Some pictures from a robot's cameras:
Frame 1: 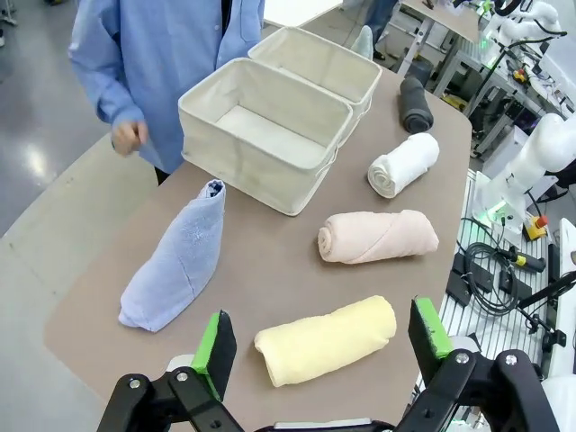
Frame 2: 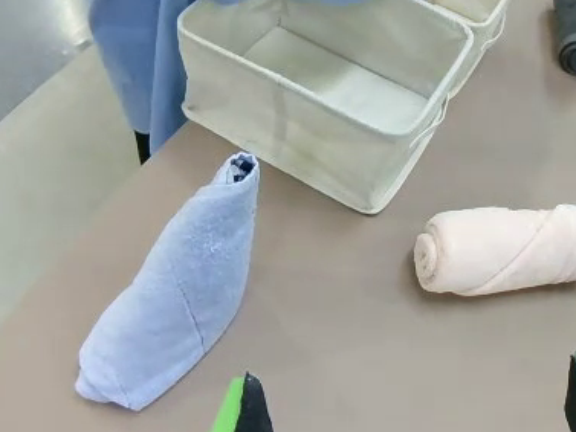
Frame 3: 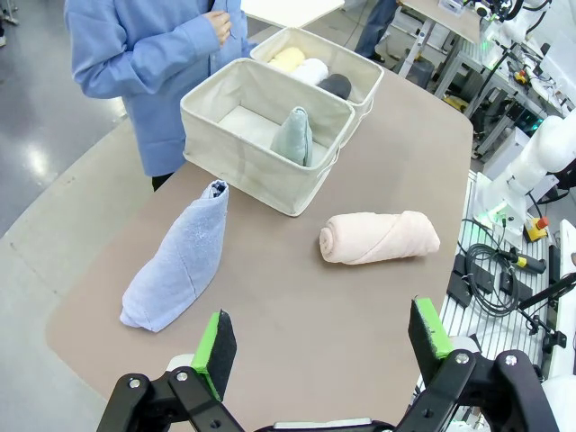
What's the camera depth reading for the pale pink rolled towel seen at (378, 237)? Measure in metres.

0.555 meters

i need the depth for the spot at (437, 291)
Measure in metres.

0.604 meters

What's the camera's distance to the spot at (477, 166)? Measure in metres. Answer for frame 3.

2.345 meters

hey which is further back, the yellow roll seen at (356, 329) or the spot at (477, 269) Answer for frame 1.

the spot at (477, 269)

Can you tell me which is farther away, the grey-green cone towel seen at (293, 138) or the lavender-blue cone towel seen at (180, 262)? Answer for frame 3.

the grey-green cone towel

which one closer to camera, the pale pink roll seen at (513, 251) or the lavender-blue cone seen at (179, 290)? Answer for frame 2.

the lavender-blue cone

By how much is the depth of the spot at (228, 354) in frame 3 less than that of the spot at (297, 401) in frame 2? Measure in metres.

0.377 meters

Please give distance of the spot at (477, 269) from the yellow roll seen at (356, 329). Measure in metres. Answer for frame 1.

0.567 meters

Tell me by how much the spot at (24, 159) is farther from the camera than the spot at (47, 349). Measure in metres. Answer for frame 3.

0.448 meters

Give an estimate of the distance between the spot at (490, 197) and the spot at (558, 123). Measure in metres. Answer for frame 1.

0.344 meters

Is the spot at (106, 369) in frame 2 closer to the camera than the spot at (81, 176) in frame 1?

yes

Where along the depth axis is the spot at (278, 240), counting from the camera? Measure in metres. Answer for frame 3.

0.592 meters

